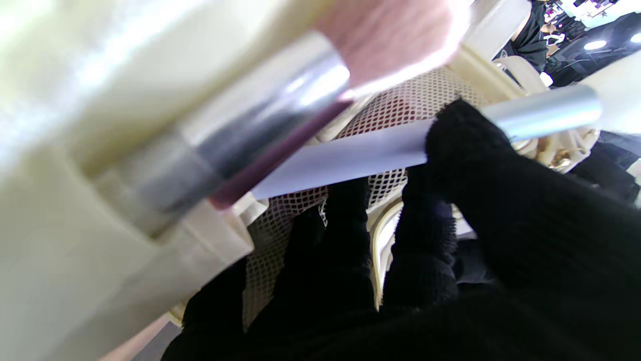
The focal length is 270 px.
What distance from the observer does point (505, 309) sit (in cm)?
4.9

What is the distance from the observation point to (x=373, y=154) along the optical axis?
10.8 centimetres

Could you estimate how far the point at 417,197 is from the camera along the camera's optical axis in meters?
0.118

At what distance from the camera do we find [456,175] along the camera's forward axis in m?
0.072

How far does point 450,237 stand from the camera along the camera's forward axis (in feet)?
0.376

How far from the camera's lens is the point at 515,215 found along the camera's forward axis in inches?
2.30

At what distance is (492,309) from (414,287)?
5.2cm

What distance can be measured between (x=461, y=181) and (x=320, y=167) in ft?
0.180

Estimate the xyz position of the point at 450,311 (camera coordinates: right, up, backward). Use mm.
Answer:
(25, -26, -53)

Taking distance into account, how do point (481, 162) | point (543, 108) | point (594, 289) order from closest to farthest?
point (594, 289)
point (481, 162)
point (543, 108)

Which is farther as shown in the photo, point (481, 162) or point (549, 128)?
point (549, 128)

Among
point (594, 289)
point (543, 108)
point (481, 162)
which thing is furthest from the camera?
point (543, 108)

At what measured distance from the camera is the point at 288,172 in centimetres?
11.3

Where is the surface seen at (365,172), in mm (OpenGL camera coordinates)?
(19, 3, -112)

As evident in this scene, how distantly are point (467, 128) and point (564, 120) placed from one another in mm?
58

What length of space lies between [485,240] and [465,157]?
0.069 ft

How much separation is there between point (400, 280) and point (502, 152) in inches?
2.34

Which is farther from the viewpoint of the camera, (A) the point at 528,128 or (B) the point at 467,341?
(A) the point at 528,128

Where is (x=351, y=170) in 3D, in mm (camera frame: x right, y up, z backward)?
(13, 4, -111)

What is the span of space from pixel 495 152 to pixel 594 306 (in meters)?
0.036

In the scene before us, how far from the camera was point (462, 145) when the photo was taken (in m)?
0.072

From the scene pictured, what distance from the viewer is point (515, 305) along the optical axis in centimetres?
4.9
